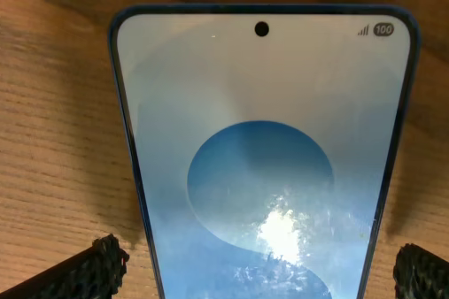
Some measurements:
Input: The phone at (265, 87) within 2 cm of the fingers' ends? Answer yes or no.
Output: no
